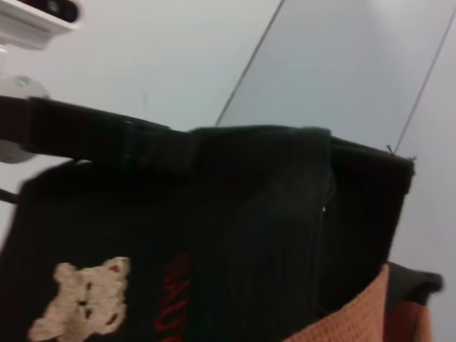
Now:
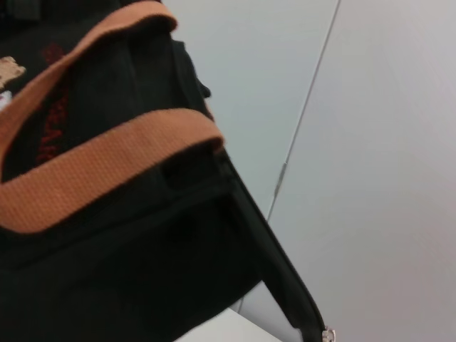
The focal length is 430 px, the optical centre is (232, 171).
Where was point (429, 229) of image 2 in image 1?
out of view
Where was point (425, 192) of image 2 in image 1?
out of view
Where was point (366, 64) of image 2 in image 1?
[417, 235]
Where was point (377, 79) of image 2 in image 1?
[429, 252]
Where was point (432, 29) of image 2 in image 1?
out of view
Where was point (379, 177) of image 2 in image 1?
out of view
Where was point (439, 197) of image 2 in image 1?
out of view
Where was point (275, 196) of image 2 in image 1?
out of view
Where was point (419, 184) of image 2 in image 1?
out of view
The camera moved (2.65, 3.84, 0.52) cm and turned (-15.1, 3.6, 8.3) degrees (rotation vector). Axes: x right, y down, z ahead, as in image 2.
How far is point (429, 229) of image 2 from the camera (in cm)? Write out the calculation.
Match in image 1: out of view, so can't triangulate
Estimated depth ≈ 48.5 cm
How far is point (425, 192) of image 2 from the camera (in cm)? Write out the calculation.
Match in image 1: out of view, so can't triangulate
Estimated depth ≈ 49.4 cm
